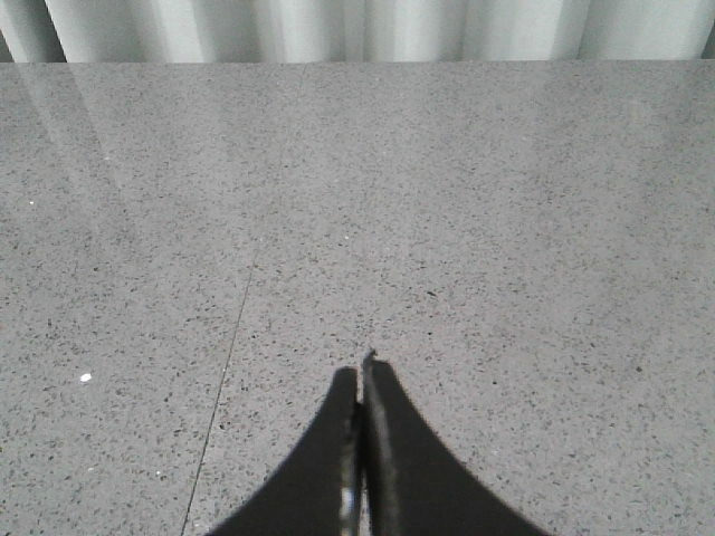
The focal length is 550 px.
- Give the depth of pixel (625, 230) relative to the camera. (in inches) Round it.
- 16in.
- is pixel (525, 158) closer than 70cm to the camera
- Yep.
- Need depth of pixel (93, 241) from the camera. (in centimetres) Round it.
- It's about 41cm away.
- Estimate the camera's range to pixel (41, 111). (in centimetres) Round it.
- It's 55cm away.
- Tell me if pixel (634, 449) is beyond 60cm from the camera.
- Nope.
